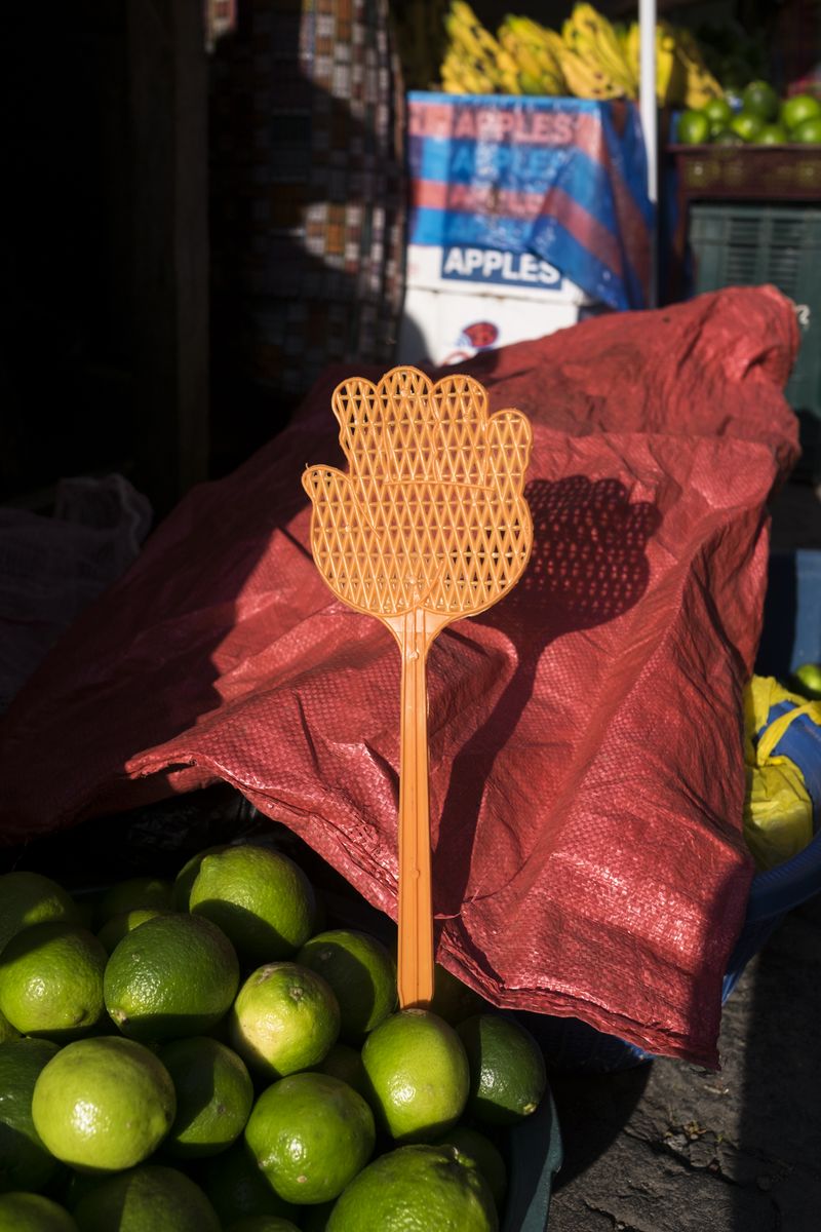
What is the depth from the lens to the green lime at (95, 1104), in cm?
54.6
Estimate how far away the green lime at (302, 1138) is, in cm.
54.6
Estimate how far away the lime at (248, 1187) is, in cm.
59.2
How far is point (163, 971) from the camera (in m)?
0.546
